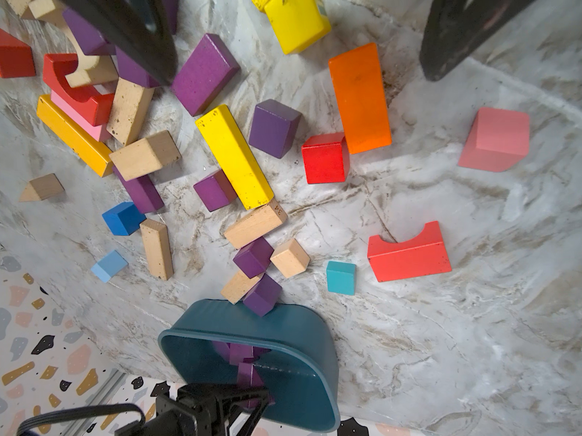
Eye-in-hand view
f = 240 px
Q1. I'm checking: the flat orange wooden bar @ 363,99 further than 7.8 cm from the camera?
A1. yes

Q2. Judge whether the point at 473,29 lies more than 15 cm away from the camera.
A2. no

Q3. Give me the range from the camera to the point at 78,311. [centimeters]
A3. approximately 57.0 cm

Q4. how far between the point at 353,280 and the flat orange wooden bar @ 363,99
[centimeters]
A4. approximately 15.5 cm

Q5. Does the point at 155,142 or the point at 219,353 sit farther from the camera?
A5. the point at 219,353

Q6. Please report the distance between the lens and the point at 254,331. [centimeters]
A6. approximately 27.4 cm

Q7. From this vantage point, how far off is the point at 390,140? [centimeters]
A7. approximately 16.0 cm

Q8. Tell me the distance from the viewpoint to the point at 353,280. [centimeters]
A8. approximately 23.9 cm

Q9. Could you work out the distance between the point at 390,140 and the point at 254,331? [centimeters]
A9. approximately 22.7 cm

